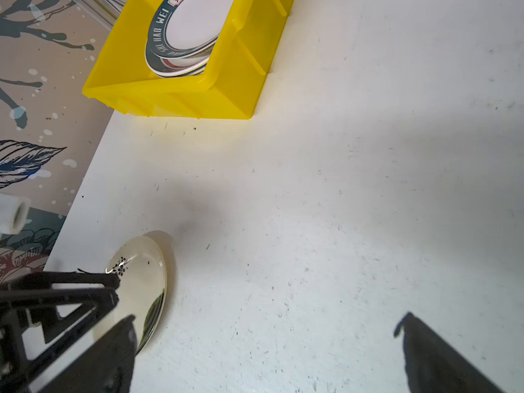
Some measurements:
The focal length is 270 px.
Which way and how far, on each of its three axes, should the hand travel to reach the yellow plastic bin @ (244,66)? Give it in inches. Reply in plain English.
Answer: Go 1.1 in to the left, 2.0 in up and 12.0 in forward.
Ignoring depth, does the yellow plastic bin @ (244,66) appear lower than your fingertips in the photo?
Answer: No.
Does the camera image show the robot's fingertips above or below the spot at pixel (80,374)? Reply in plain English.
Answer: In the camera image, the robot's fingertips are above the spot at pixel (80,374).
